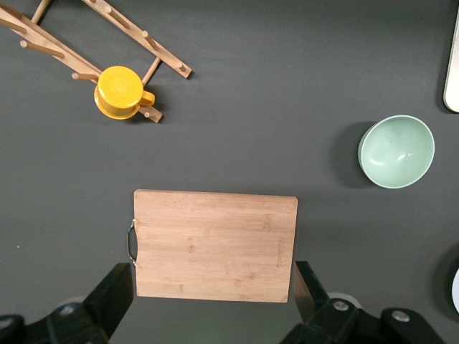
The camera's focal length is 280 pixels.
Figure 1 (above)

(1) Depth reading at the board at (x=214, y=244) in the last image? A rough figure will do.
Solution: Roughly 58 cm.
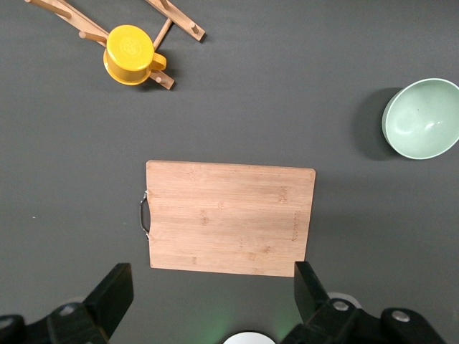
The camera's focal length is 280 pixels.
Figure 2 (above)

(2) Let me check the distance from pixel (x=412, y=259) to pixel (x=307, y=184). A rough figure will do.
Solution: Roughly 29 cm.
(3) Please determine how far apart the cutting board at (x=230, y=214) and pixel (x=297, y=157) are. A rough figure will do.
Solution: Roughly 18 cm.
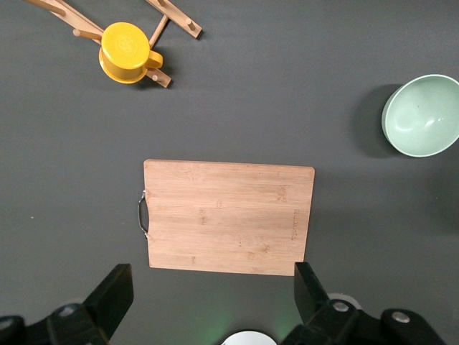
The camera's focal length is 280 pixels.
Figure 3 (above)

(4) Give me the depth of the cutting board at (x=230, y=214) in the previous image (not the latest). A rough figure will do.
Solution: Roughly 57 cm.
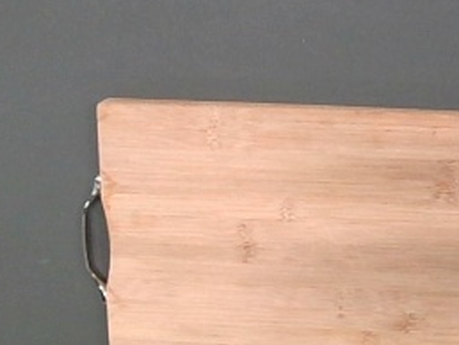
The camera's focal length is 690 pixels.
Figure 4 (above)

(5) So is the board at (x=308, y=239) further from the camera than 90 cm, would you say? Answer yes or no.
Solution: No.
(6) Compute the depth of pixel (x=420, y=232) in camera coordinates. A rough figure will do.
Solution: Roughly 54 cm.
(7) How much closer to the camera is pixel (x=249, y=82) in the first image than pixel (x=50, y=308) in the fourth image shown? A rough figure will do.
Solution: 9 cm.
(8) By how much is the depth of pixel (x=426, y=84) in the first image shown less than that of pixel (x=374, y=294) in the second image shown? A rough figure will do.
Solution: 8 cm.
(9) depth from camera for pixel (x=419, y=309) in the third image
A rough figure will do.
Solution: Roughly 62 cm.
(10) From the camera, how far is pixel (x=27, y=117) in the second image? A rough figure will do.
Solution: Roughly 54 cm.
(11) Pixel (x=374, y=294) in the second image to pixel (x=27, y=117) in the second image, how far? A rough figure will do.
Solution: Roughly 82 cm.
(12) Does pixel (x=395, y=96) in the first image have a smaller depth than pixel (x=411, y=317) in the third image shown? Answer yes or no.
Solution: No.
